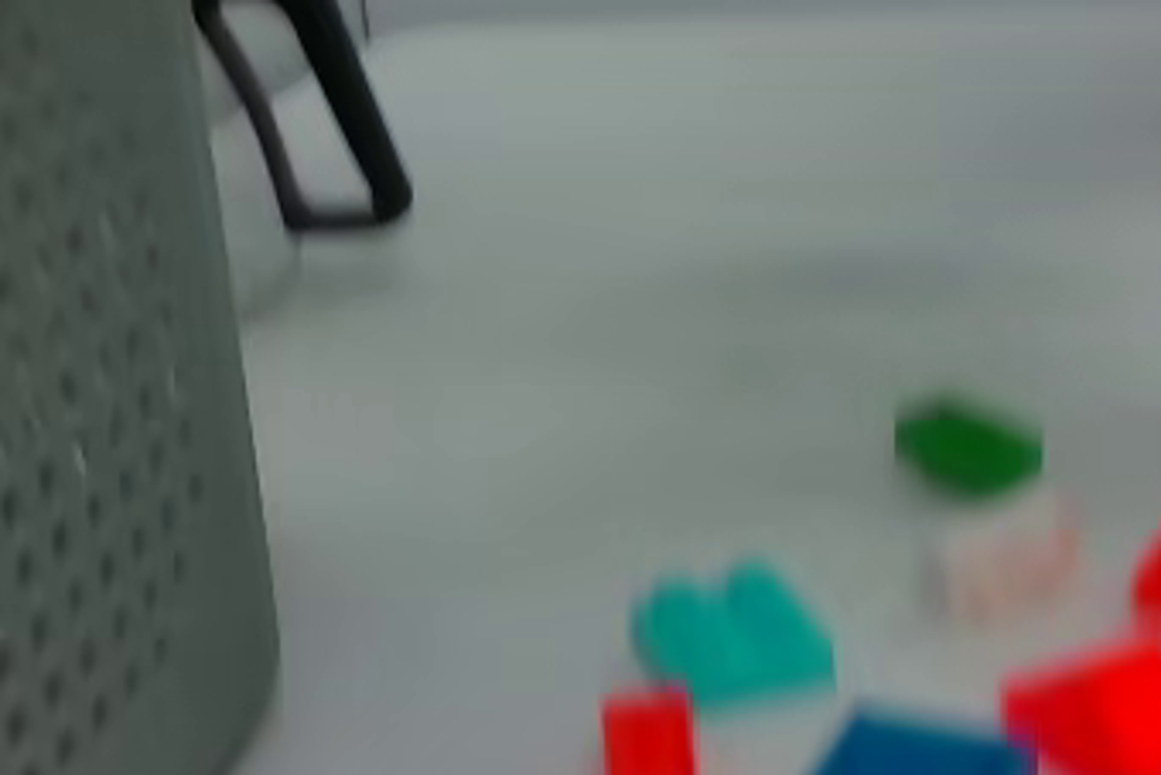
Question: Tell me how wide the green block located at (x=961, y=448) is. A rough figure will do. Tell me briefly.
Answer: Just about 20 millimetres.

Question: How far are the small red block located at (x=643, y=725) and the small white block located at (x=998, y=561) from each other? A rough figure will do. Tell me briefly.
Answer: Estimated: 88 millimetres.

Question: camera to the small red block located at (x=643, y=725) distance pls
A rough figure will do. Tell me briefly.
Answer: Close to 362 millimetres.

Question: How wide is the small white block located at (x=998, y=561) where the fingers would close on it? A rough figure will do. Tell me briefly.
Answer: Something like 22 millimetres.

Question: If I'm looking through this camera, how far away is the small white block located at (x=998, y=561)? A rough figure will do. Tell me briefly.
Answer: Somewhere near 405 millimetres.

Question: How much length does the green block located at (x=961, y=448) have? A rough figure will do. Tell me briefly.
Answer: 32 millimetres end to end.

